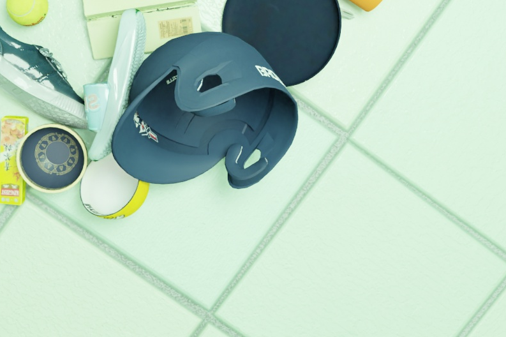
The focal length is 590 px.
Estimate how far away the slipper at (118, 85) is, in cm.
92.1
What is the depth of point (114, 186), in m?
0.93
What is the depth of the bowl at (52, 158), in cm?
96.6
